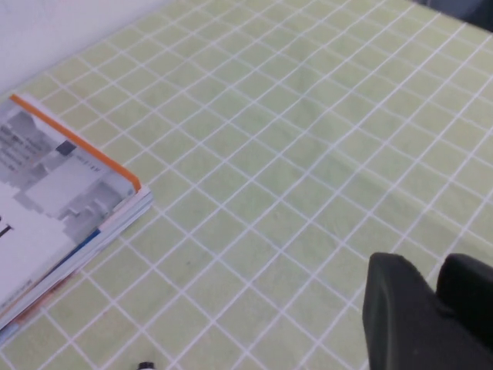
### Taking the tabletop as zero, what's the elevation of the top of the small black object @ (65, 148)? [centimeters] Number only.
6.0

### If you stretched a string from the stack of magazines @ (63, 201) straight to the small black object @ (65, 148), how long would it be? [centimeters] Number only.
6.5

